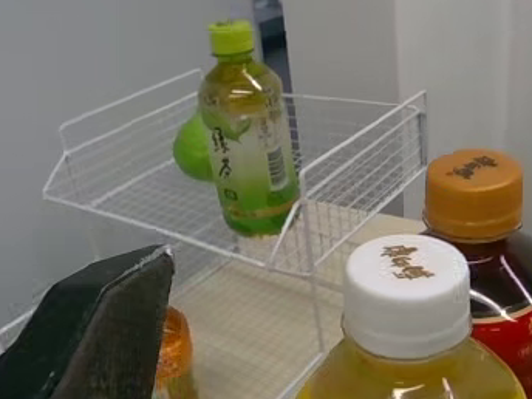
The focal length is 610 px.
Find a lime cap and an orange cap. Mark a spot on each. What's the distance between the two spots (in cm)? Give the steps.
Lime cap: pixel (231, 37), depth ≈ 41.6 cm
Orange cap: pixel (472, 184), depth ≈ 17.9 cm
Offset across the image ≈ 15.4 cm
Depth offset = 41.6 − 17.9 = 23.7 cm
Distance = √(offset across the image² + depth offset²) = √(15.4² + 23.7²) = 28.3 cm
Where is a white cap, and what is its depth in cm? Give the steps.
Position in the image: (407, 282)
Edges: (345, 296), (469, 296)
Size in the image = 469 − 345 = 124 px
Real size ≈ 2.8 cm
Depth = focal length × real size / size in the image = 610 × 2.8 / 124 = 13.8 cm
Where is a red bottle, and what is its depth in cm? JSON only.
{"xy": [520, 293], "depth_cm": 18.4}
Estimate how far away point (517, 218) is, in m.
0.19
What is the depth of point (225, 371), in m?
0.52
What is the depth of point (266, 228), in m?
0.47
